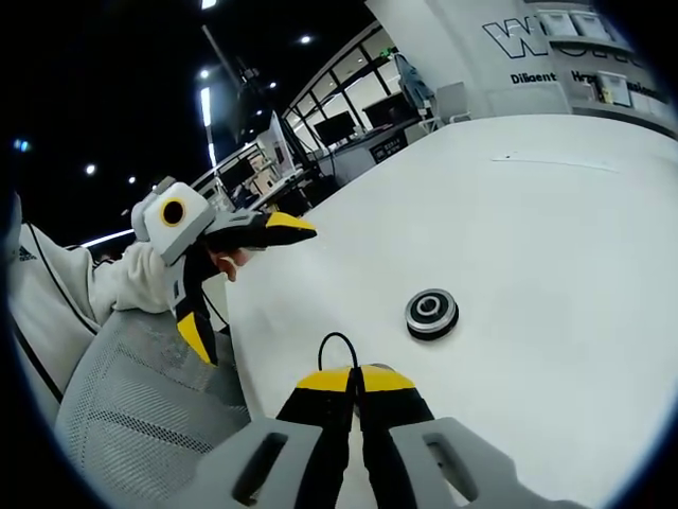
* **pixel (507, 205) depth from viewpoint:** 23.3cm
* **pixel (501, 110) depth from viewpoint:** 68.9cm
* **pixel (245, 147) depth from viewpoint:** 493.8cm
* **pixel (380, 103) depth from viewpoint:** 278.9cm
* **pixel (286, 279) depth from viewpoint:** 37.0cm
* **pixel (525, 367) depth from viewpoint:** 10.0cm
